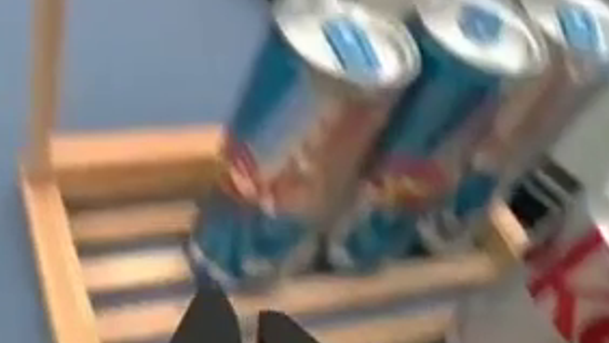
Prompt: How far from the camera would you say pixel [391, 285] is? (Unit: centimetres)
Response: 35.9

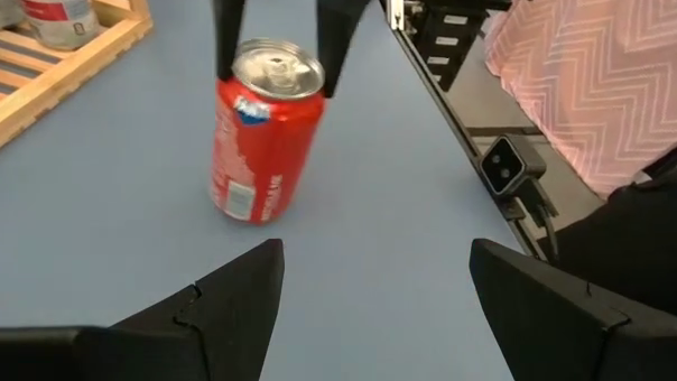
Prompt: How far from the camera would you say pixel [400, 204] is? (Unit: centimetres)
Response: 32.2

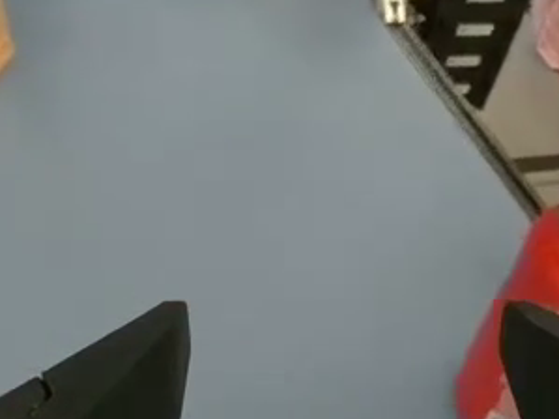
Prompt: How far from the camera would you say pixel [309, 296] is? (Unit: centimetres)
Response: 32.1

